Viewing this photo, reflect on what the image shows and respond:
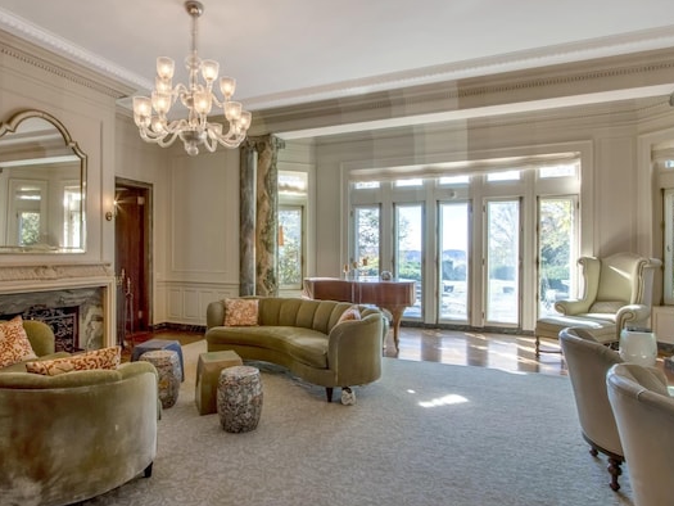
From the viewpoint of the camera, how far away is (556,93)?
16.3 feet

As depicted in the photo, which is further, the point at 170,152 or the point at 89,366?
the point at 170,152

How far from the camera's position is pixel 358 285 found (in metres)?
5.85

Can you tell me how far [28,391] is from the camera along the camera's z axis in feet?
6.57

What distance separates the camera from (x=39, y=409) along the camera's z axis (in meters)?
2.01

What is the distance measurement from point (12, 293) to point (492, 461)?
4.53 metres

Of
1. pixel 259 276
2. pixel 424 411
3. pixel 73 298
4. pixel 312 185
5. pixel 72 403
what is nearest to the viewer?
pixel 72 403

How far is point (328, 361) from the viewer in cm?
385

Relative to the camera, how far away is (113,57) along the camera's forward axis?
4614mm

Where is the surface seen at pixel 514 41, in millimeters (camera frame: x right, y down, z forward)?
(1759, -2106, 4369)

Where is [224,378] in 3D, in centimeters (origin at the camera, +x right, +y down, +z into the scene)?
(-84, 93, 319)

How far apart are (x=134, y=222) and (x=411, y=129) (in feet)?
16.3

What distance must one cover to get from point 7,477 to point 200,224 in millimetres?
5523

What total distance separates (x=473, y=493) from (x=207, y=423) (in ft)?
6.45

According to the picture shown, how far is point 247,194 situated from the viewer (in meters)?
6.63

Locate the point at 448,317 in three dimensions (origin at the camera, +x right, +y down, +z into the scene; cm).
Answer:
(193, 113, 763)

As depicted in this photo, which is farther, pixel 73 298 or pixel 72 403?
pixel 73 298

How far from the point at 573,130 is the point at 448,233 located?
2.41 metres

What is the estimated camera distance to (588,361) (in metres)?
2.63

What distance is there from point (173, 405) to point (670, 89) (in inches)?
233

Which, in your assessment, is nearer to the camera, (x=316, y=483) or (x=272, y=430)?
(x=316, y=483)

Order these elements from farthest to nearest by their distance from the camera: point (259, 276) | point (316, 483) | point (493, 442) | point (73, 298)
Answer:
point (259, 276) → point (73, 298) → point (493, 442) → point (316, 483)

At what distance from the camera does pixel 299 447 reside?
2.96 meters
